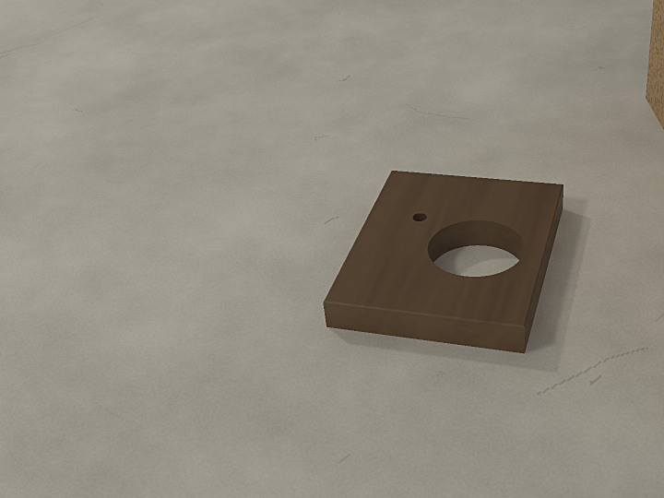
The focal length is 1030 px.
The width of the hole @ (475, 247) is 3.3 cm.
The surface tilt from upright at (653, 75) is 0°.
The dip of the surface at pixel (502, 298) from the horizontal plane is 0°.
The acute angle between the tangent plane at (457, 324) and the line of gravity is 1°.
